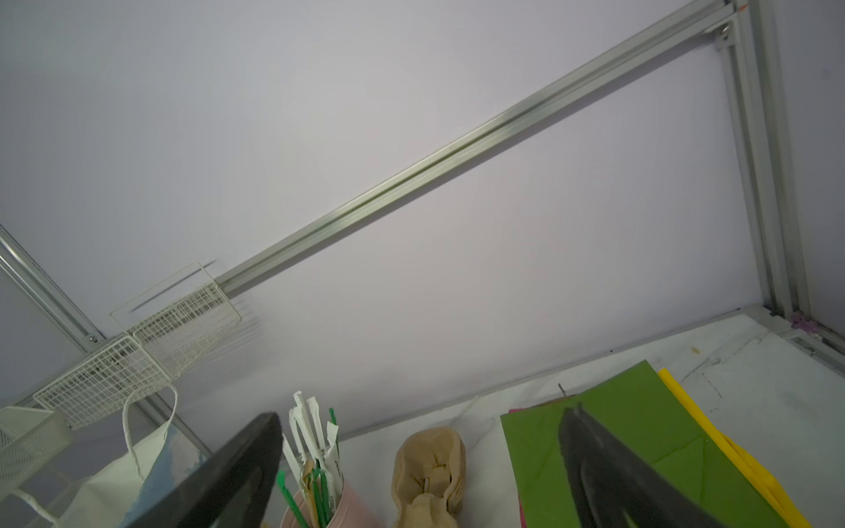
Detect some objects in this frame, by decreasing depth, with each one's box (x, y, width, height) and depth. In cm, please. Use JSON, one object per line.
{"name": "white tote bag", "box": [33, 395, 172, 133], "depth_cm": 43.5}
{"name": "green paper sheet", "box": [501, 361, 286, 167], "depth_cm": 34.4}
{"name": "white plastic stick", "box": [323, 445, 21, 53], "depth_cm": 33.8}

